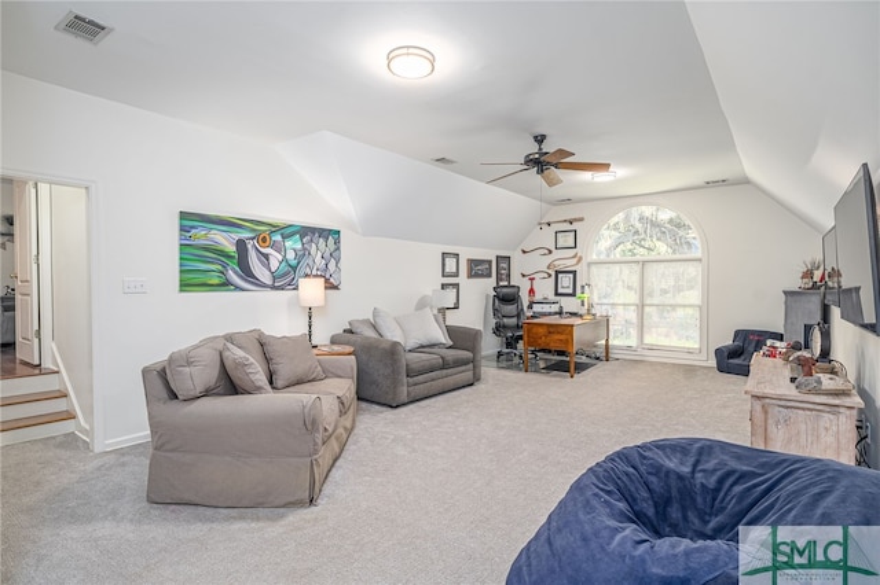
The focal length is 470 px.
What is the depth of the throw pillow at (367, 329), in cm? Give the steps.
Opposite edges: (348, 327), (378, 331)
Real size ≈ 33.2 cm
Size in pixels = √((378 − 348)² + (331 − 327)²) = 30 px
Depth = focal length × real size / size in pixels = 470 × 33.2 / 30 = 520.1 cm
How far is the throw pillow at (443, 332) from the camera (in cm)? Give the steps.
Opposite edges: (437, 312), (449, 347)
Real size ≈ 44.0 cm
Size in pixels = √((449 − 437)² + (347 − 312)²) = 37 px
Depth = focal length × real size / size in pixels = 470 × 44.0 / 37 = 558.9 cm
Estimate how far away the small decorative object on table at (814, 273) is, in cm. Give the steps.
Opposite edges: (812, 258), (812, 288)
Real size ≈ 35.7 cm
Size in pixels = 288 − 258 = 30 px
Depth = focal length × real size / size in pixels = 470 × 35.7 / 30 = 559.3 cm
